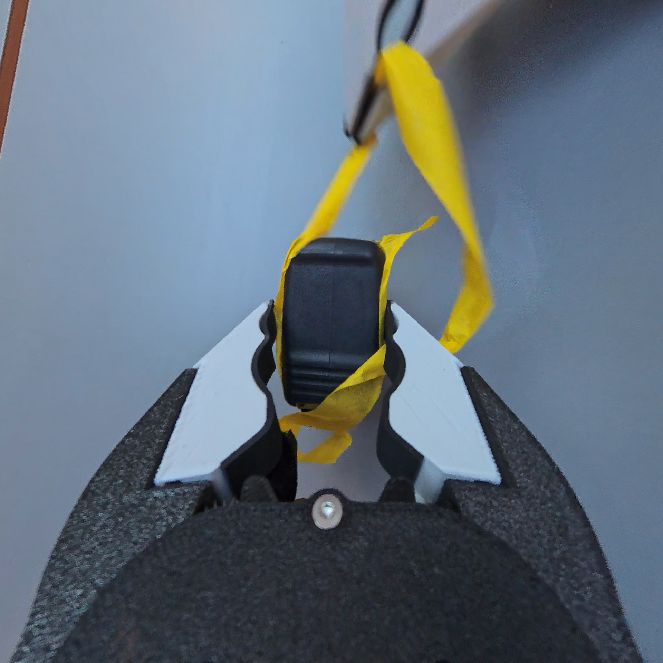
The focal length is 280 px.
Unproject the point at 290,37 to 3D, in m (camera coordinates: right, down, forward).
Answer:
(-0.032, -0.230, 0.217)

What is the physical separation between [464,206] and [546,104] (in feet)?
0.532

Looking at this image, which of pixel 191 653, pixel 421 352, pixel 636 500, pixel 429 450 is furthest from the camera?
pixel 636 500

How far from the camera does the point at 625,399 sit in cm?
17.2

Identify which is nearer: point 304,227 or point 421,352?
point 421,352

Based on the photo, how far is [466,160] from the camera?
193 millimetres

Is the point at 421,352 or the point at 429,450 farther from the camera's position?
the point at 421,352

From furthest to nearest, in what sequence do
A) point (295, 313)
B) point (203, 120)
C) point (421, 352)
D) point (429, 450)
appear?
1. point (203, 120)
2. point (295, 313)
3. point (421, 352)
4. point (429, 450)

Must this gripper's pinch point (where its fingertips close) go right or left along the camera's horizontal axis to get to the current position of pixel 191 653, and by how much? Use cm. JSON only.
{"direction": "left", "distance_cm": 1.9}

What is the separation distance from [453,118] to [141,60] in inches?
10.45

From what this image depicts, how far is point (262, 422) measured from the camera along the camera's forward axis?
73 mm

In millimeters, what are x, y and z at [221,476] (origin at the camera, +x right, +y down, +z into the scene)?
(-24, 32, 62)

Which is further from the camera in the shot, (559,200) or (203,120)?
(203,120)

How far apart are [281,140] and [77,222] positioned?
0.632ft

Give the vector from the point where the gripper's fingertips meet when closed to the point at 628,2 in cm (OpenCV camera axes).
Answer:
(19.1, -19.7, 2.6)

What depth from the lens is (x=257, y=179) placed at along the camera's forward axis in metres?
0.218

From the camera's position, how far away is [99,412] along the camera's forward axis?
0.765 ft

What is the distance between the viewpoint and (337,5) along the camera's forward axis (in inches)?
8.33

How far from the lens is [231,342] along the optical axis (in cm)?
10.3

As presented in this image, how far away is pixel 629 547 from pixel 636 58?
0.305 metres

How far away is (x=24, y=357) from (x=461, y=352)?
0.366 m

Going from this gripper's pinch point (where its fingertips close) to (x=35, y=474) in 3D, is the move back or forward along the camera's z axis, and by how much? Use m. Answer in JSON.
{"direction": "forward", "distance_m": 0.088}

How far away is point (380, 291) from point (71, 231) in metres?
0.286

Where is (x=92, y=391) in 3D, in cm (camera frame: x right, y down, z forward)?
(-20.2, 5.0, 23.5)

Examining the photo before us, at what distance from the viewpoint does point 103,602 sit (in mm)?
41

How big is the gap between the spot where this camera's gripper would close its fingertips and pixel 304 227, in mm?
90

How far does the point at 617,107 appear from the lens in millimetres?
178
